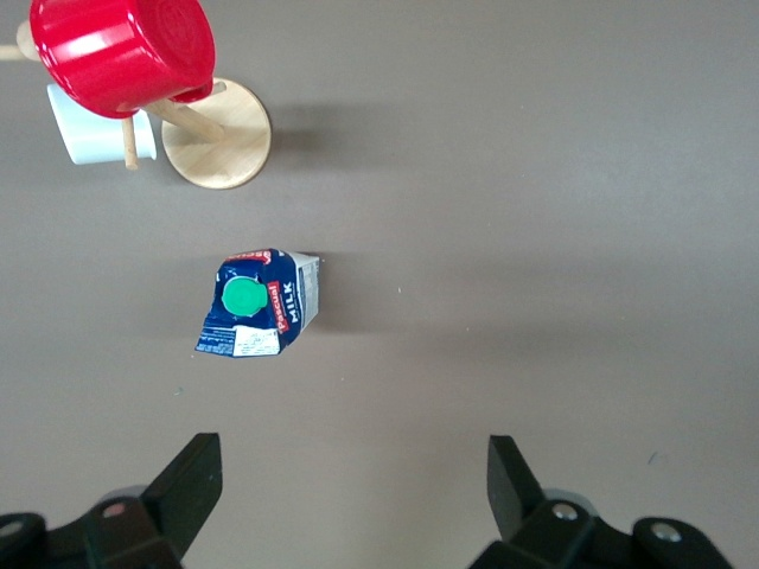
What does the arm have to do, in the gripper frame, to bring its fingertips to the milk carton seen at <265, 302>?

Left 8.7 cm, up 3.2 cm and forward 21.7 cm.

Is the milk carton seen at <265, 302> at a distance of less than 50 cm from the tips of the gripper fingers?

Yes.

